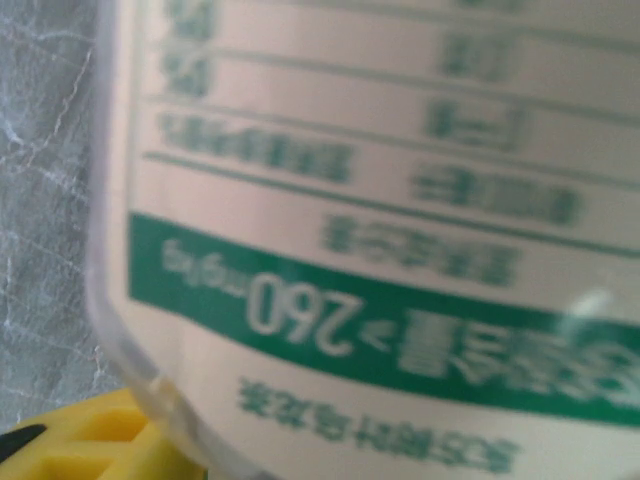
> What distance is point (96,31) from the camera at? Measure in cm.
8.2cm
> Range to point (80,314)? Measure in cm.
9.2cm
> Using depth, how far is point (96,31) from point (80,314)? Measure in cm.
6.4cm
> Please give distance of point (19,191) from point (24,118). Measure in cm.
1.6cm
> Tell me the distance between the camera and point (40,79). Measure in cm.
8.4cm
